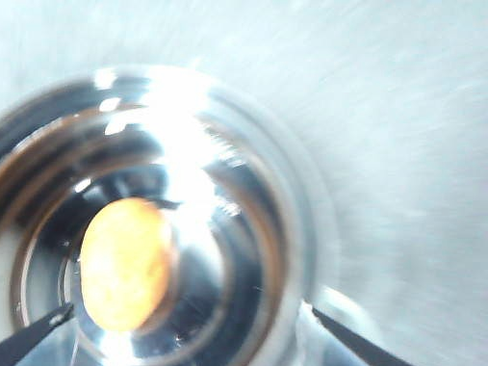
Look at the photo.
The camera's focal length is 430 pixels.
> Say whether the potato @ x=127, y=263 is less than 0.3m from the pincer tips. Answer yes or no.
yes
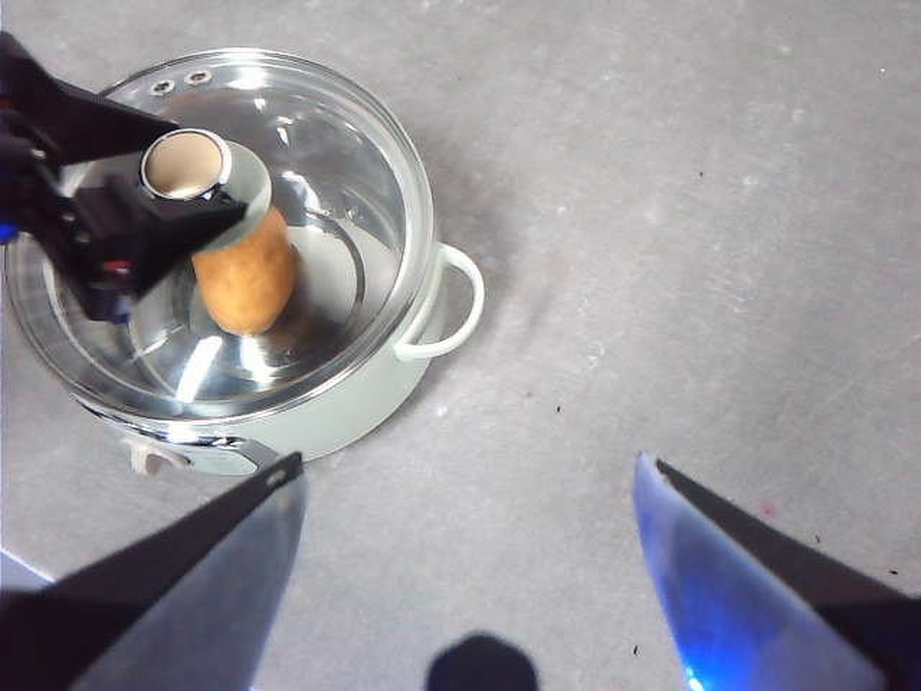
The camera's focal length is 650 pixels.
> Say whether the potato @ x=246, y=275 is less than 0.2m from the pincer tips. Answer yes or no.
no
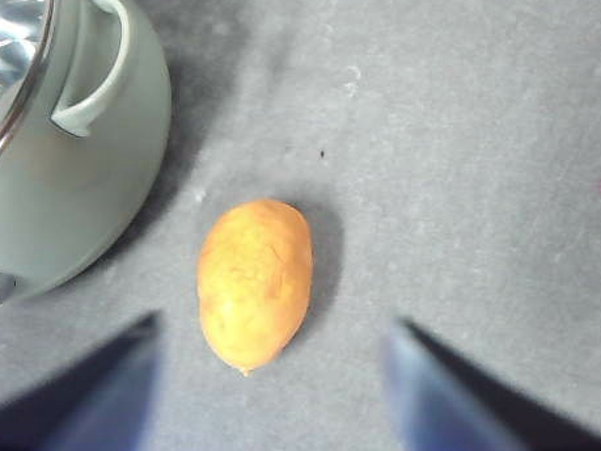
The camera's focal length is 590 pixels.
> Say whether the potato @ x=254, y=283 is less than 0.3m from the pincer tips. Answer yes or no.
yes
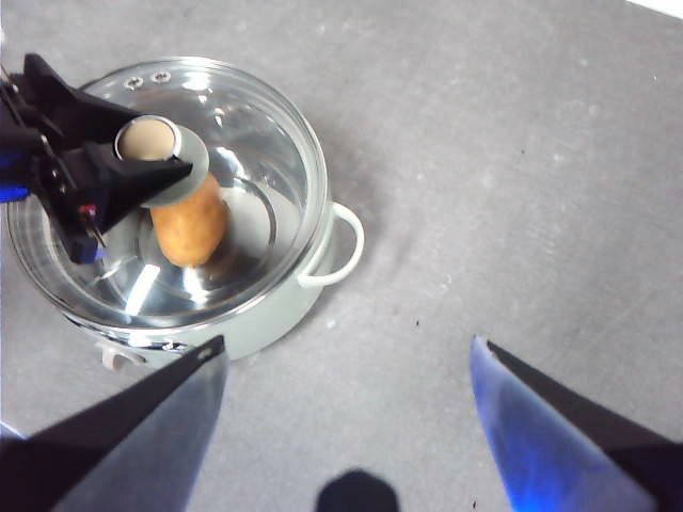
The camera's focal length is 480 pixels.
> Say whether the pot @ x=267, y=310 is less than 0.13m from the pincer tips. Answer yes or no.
no
